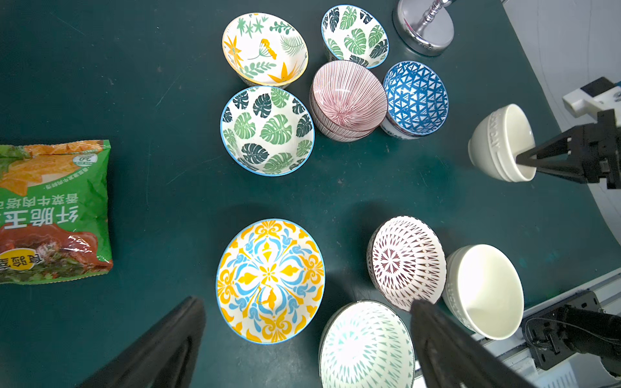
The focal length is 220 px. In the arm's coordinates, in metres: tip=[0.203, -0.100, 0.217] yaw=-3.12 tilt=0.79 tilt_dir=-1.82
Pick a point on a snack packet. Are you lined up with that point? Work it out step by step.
Snack packet: at (53, 211)
Where the gripper would land if it went straight down: (268, 274)
Offset right in the picture: about -0.220 m
Offset up in the picture: about 0.063 m
Picture right, in the arm's axes = (cos(yaw), sin(yaw)) = (cos(-3.12), sin(-3.12)) = (-1.000, -0.022)
Picture up, in the arm's axes = (-sin(yaw), cos(yaw)) = (0.022, -1.000)
Move = offset right * picture right + offset up * picture up = -0.220 * (-1.000, -0.022) + 0.063 * (0.022, -1.000) = (0.221, -0.058) m
Goal = tip + move = (0.203, -0.100) + (0.221, -0.058) = (0.424, -0.158) m
Length of the move = sqrt(0.221^2 + (-0.058)^2) = 0.228 m
Lined up (within 0.02 m)? 0.228 >= 0.02, so no
